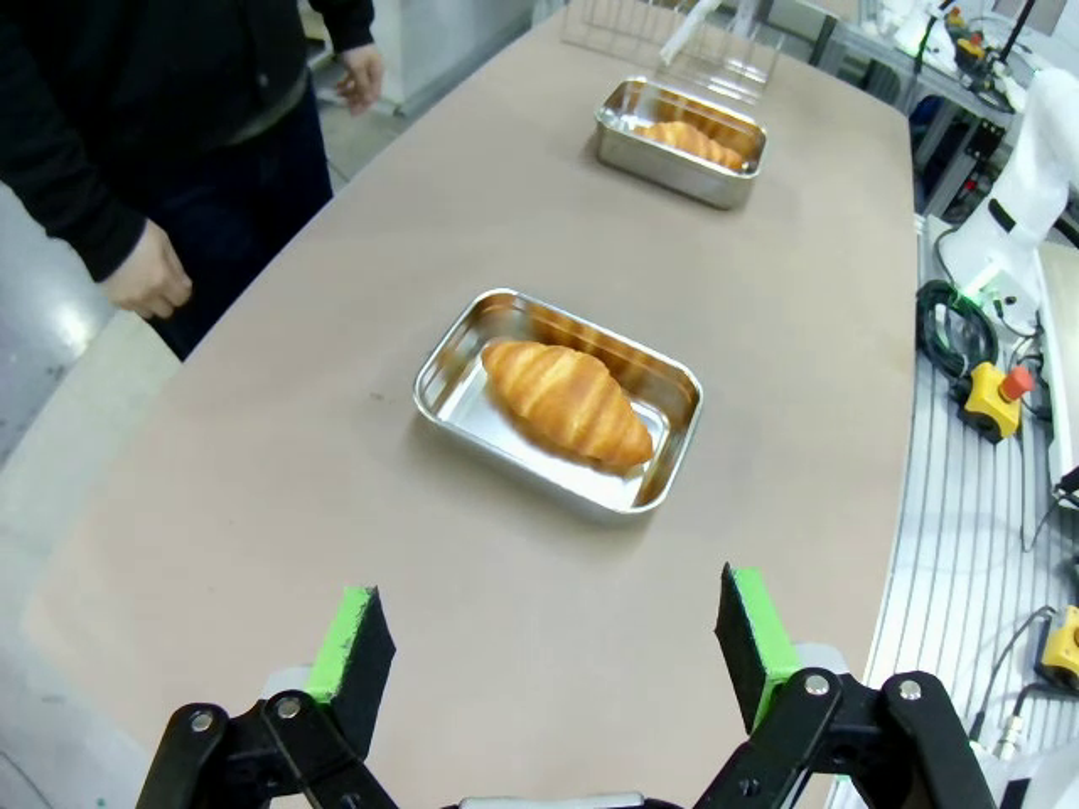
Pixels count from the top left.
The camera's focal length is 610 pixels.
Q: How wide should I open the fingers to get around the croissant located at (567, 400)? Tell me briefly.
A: The croissant located at (567, 400): about 0.072 m.
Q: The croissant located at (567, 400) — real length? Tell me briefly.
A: Best guess, 0.143 m.
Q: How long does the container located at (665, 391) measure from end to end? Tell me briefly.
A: Estimated 0.200 m.
